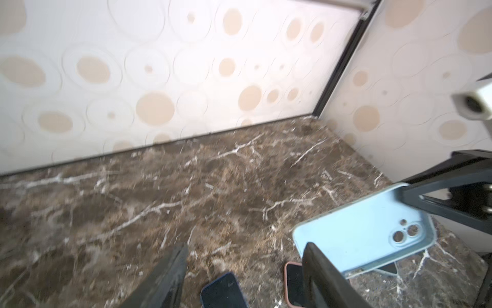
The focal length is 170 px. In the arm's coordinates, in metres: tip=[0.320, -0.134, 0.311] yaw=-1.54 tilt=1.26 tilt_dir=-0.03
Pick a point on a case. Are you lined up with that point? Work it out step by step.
Case: pixel (359, 234)
Going straight down, the gripper lands: below the image
Offset right in the image ≈ 0.162 m
Offset up in the image ≈ 0.052 m
Image right, in the arm's axes = (cos(yaw), sin(yaw)) = (cos(-1.54), sin(-1.54)) = (0.031, -1.000)
Image up, in the arm's axes = (-sin(yaw), cos(yaw)) = (1.000, 0.031)
Move = offset right × image right + offset up × image up = 0.162 × (0.031, -1.000) + 0.052 × (1.000, 0.031) = (0.057, -0.160) m
New position = tip + move = (0.320, -0.134) + (0.057, -0.160) = (0.377, -0.294) m
Length of the move = √(0.057² + (-0.160)²) = 0.170 m
Lined up (within 0.02 m)? 0.170 ≥ 0.02, so no
